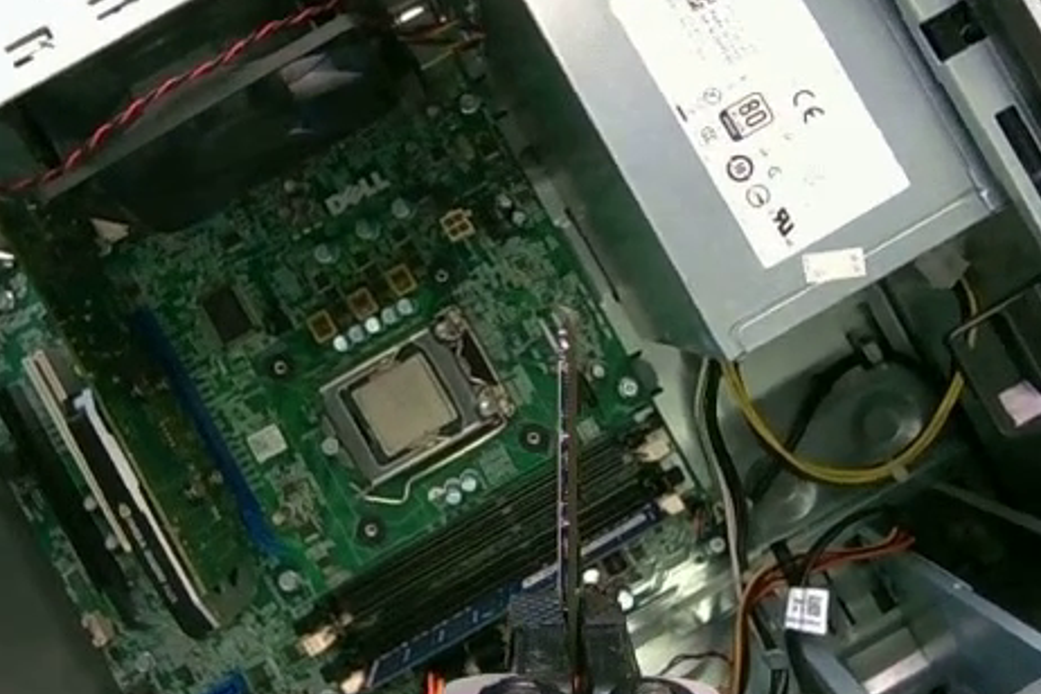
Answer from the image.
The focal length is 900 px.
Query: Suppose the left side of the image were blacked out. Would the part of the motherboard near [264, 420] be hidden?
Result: Yes.
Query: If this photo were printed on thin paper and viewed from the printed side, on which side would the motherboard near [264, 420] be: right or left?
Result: Left.
